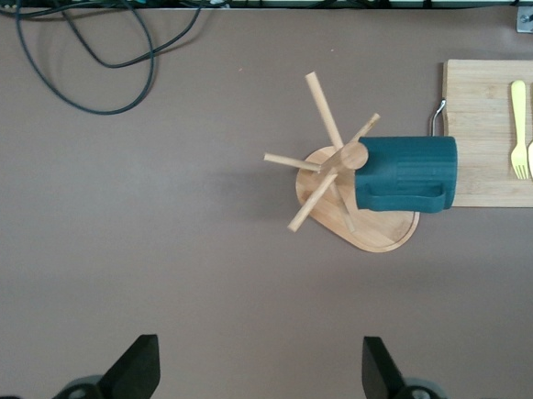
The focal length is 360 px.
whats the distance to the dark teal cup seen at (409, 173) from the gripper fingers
10 inches.
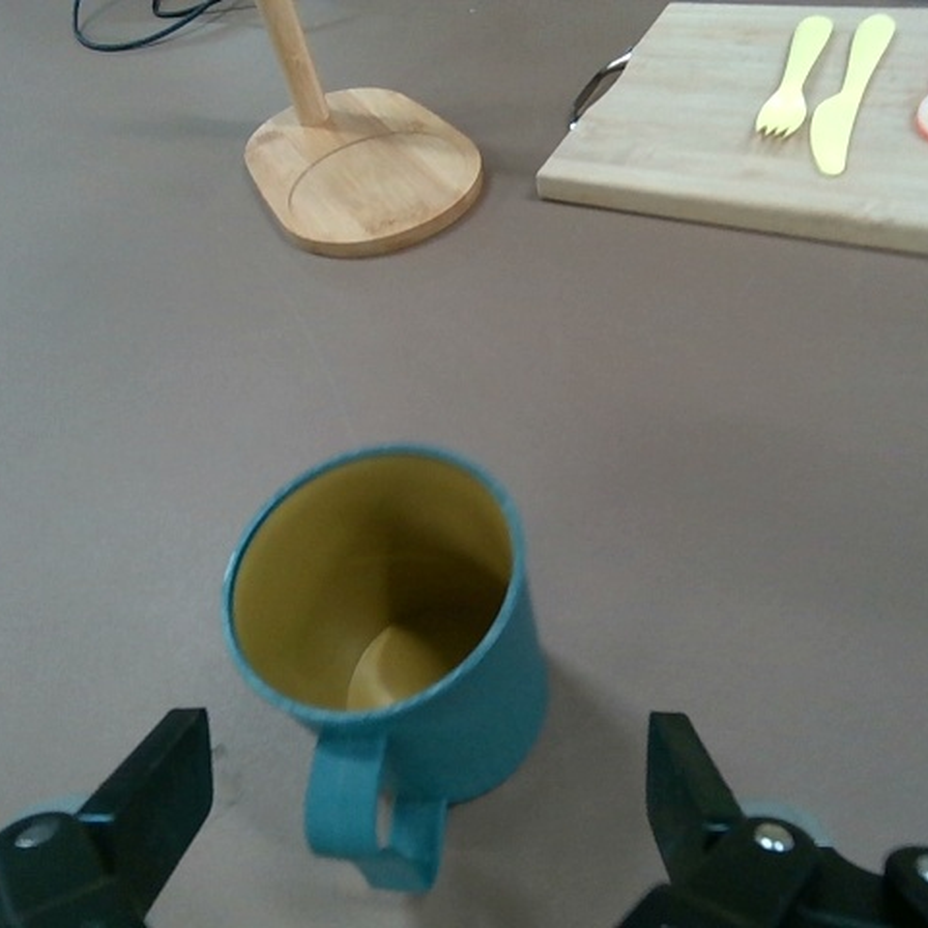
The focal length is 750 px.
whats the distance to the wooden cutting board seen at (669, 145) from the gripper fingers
16 inches.
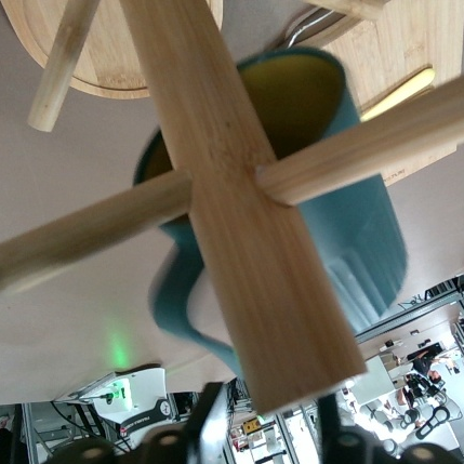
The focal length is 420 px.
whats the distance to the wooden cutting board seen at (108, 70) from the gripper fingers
11 inches.
